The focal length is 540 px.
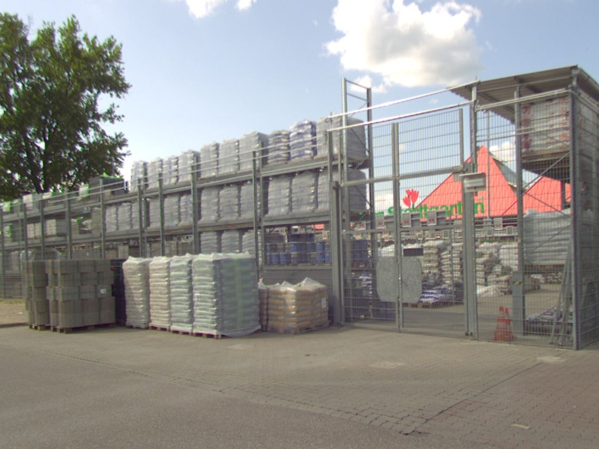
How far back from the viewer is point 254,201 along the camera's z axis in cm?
1359

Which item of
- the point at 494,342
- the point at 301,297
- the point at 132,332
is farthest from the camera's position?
the point at 132,332

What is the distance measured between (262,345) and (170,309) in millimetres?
3155

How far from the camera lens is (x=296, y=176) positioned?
15.0 metres

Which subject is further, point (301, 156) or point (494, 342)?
point (301, 156)

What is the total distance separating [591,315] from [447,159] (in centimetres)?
358

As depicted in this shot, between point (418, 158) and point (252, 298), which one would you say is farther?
point (252, 298)

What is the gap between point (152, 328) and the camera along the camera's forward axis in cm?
1228

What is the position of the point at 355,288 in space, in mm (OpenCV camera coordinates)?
(1359, 1487, 12965)

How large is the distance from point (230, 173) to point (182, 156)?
2.48m

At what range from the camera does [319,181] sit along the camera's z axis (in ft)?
43.1

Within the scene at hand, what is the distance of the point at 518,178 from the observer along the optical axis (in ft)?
33.9

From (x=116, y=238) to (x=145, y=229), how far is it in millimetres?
1556

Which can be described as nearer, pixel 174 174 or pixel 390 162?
pixel 390 162

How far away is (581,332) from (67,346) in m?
9.13

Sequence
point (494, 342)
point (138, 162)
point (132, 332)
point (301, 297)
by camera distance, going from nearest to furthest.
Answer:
1. point (494, 342)
2. point (301, 297)
3. point (132, 332)
4. point (138, 162)

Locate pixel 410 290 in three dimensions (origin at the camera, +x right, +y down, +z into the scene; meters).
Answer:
(2.18, 1.26, 10.56)

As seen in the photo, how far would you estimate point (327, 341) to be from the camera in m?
9.98

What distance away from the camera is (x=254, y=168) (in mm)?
13690

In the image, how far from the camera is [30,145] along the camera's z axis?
46667 millimetres

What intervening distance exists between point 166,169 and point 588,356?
521 inches

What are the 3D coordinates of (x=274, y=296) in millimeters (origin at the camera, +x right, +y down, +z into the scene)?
(-522, 1481, 11336)

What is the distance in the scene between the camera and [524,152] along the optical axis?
1046 centimetres
